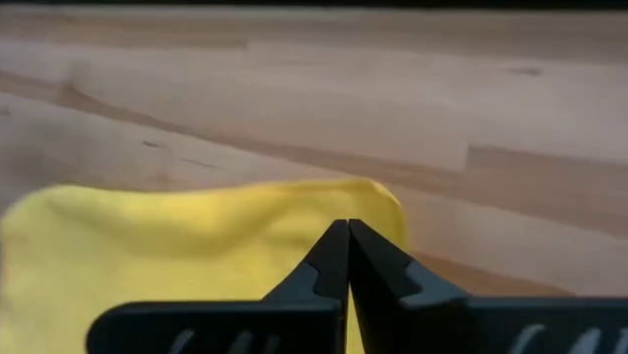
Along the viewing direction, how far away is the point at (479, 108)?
About 0.154 metres from the camera.
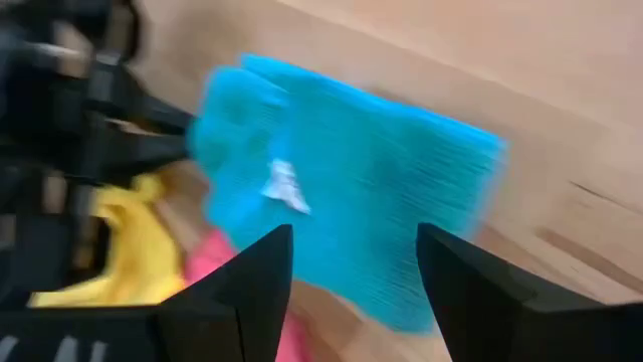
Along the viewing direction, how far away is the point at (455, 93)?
About 0.140 metres from the camera.
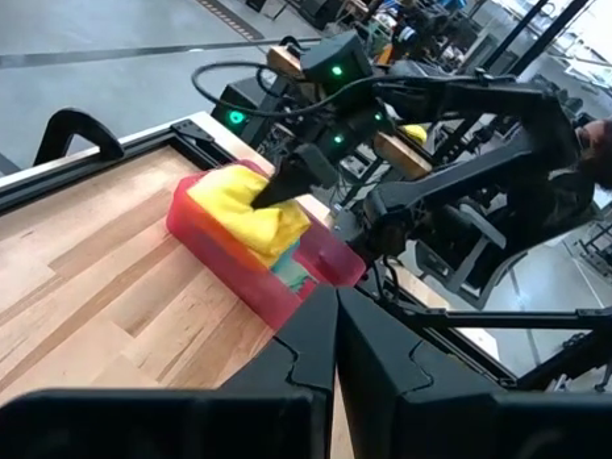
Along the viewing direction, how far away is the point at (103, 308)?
About 0.420 metres from the camera.
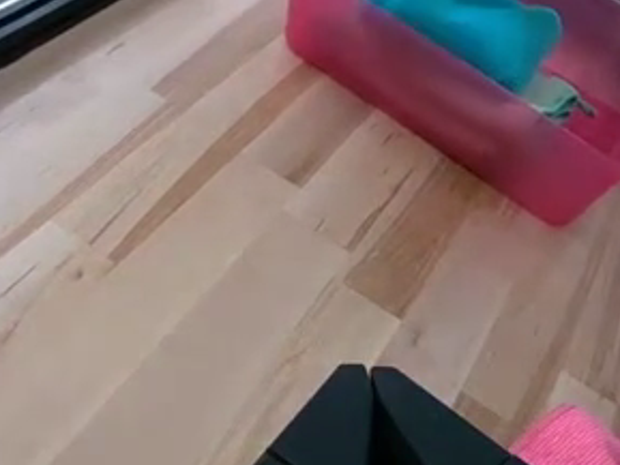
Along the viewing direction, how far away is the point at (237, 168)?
About 0.411 metres from the camera.
